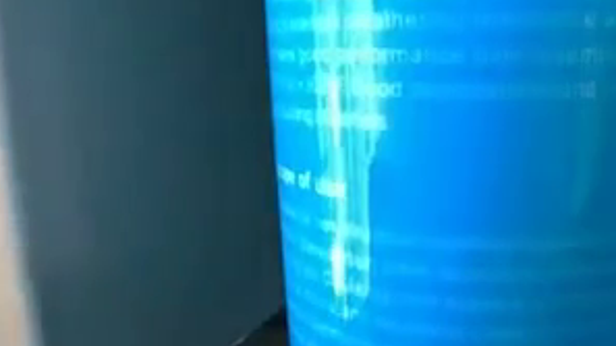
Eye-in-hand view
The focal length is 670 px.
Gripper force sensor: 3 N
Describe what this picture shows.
A blurry close-up of a shiny, curved blue surface with pale printed text, next to a plain dark grey area.
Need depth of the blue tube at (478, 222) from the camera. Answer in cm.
5.8
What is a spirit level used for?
It is used to check whether a surface is level or upright.
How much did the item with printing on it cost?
Can't tell from the photo.
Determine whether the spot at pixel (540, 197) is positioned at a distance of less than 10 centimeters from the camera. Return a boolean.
True
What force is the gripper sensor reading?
3 N
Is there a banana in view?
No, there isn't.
